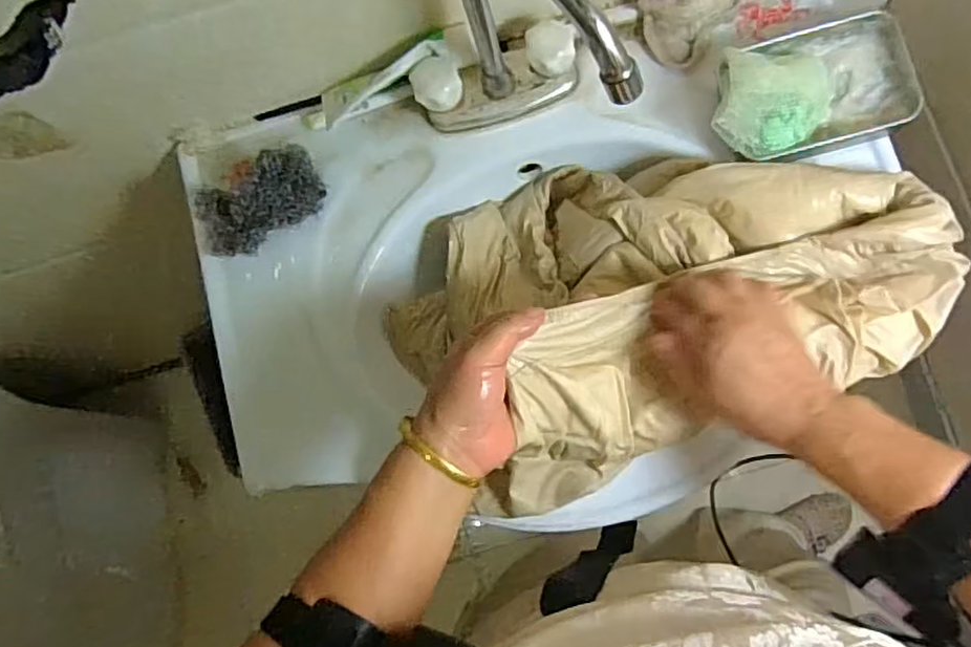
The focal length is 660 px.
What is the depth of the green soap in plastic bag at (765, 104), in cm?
52.8
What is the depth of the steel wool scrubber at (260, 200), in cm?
57.7
